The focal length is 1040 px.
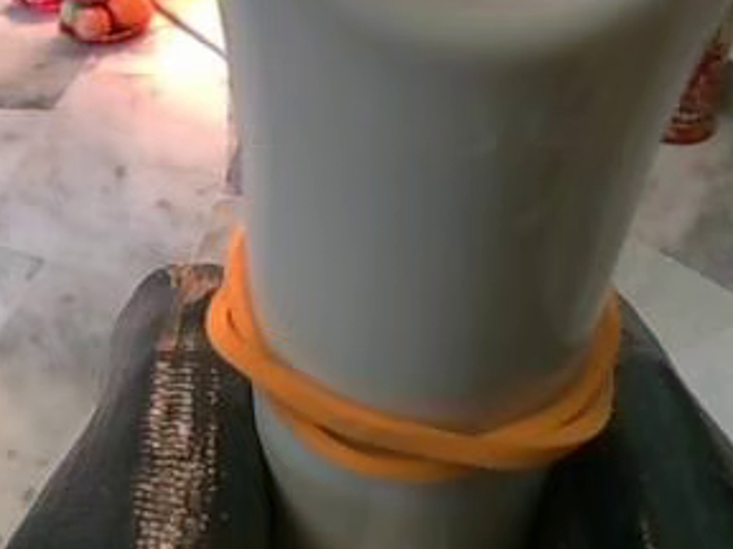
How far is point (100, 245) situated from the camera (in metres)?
1.299

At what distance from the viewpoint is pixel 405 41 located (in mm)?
68

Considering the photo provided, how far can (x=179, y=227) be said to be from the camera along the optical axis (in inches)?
51.91

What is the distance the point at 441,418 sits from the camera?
0.199ft

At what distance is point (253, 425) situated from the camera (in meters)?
0.069

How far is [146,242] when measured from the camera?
4.262 ft

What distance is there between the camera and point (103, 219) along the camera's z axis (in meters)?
1.340

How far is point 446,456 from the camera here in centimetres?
6.1
